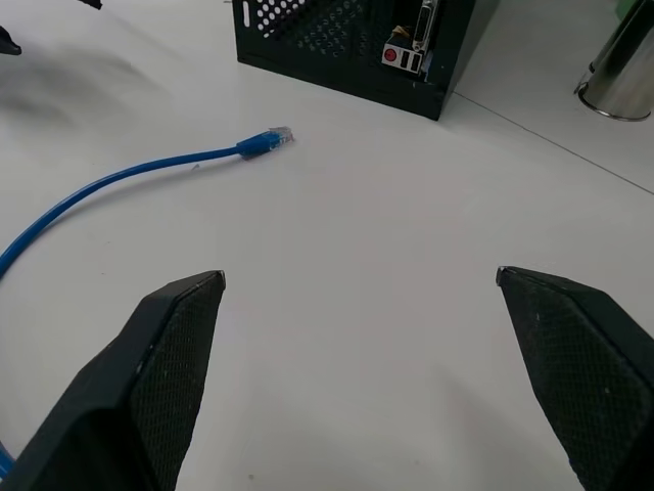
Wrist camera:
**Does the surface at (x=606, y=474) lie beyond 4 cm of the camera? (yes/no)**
yes

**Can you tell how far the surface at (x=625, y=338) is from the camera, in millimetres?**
65 mm

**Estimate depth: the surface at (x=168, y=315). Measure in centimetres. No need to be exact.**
7 cm

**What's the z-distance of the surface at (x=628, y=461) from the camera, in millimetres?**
60 mm

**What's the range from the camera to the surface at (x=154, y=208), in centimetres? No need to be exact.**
23 cm

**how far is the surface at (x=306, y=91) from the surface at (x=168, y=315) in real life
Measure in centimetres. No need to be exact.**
29 cm

